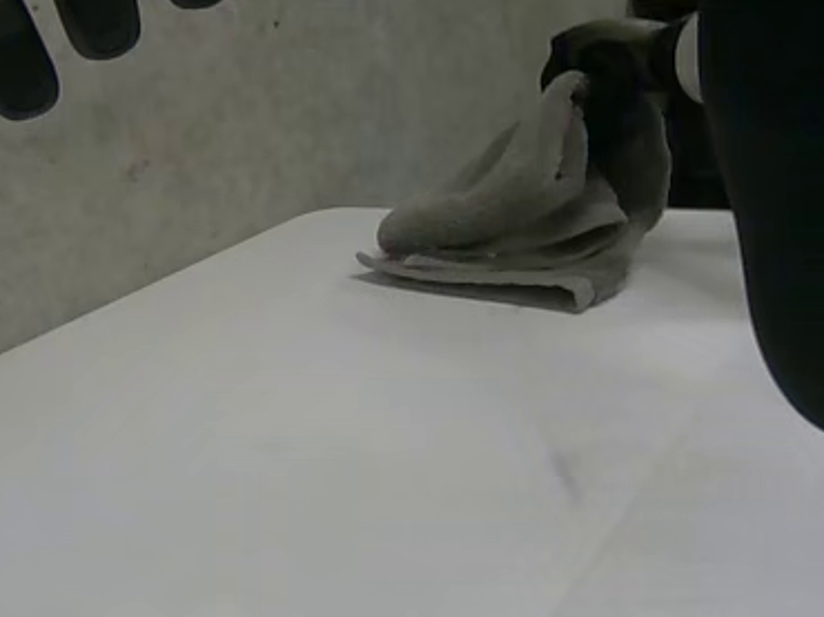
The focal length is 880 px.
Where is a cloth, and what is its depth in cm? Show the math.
Location: (553, 208)
Edge pixels: (461, 288), (662, 120)
Span in the image = √((662 − 461)² + (288 − 120)²) = 262 px
Actual span ≈ 18.6 cm
Depth = focal length × actual span ÷ span in the image = 880 × 18.6 ÷ 262 = 62.5 cm
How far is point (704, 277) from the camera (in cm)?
61.1
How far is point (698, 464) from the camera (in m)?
0.403
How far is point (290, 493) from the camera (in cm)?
43.7
